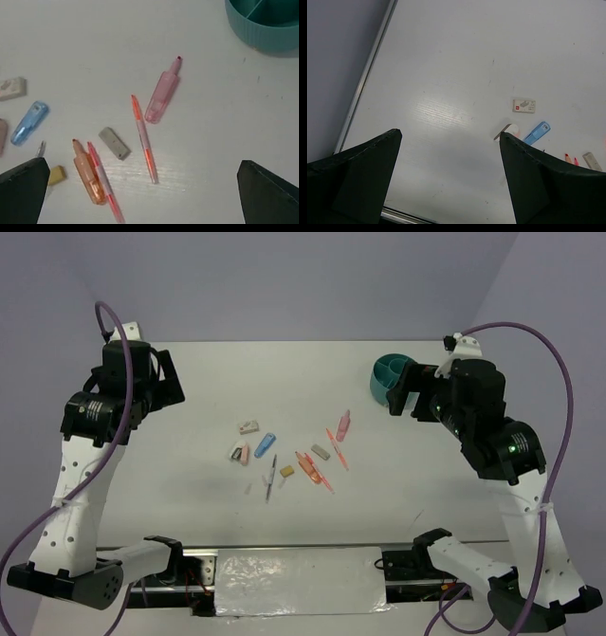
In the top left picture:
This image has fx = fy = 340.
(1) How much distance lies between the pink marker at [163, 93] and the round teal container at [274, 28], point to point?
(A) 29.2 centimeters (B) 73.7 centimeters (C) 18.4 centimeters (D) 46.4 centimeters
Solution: C
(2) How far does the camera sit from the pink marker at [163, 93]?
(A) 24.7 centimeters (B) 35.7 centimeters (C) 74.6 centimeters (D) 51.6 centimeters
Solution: D
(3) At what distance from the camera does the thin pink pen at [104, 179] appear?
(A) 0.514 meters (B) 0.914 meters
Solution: A
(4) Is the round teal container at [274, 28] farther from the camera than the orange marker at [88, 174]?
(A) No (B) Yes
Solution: A
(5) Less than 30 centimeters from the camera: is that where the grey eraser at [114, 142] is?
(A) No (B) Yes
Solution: A
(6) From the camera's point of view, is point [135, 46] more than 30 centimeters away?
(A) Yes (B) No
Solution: A
